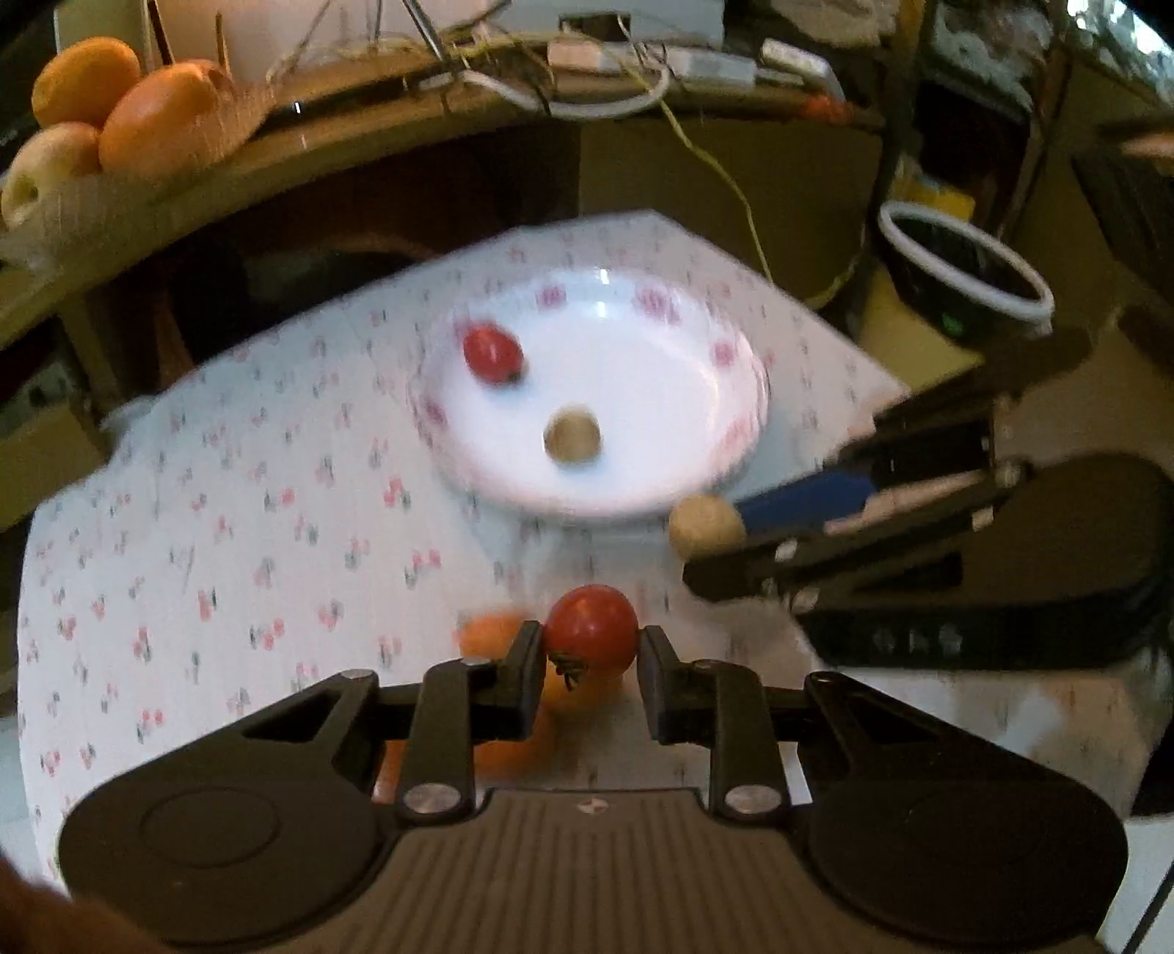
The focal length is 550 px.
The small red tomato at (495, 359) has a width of 2.9 cm.
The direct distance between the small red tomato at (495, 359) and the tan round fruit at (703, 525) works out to 15.2 cm.
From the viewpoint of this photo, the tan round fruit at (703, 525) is 17.5 cm away.
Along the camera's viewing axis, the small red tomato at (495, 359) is 27.1 cm out.
